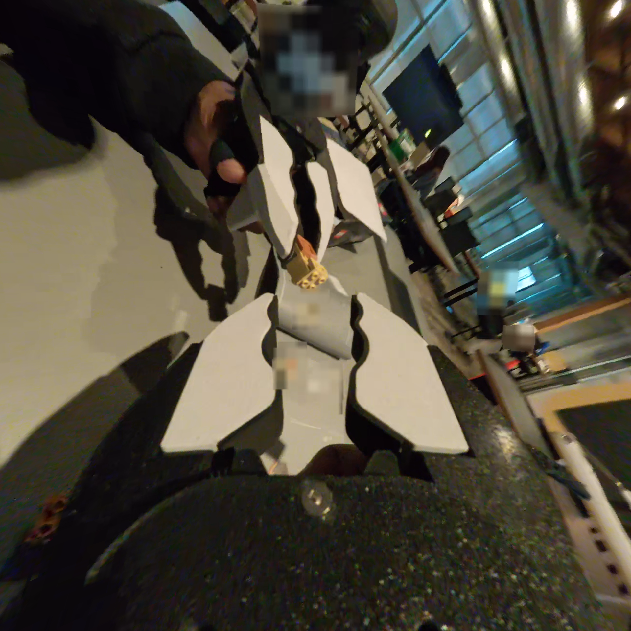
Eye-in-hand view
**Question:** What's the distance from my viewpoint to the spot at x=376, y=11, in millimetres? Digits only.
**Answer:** 155

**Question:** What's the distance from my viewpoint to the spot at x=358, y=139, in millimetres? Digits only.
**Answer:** 4652

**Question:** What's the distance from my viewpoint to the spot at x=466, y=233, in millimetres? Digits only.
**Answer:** 3024

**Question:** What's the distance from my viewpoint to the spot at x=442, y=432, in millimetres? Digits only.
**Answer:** 66

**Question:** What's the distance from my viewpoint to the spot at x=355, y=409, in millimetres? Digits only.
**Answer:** 71

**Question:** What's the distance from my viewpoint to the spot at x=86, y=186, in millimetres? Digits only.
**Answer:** 203

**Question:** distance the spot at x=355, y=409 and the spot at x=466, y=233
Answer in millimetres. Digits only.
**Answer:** 3547

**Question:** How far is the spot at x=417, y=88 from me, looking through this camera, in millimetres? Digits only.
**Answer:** 4925

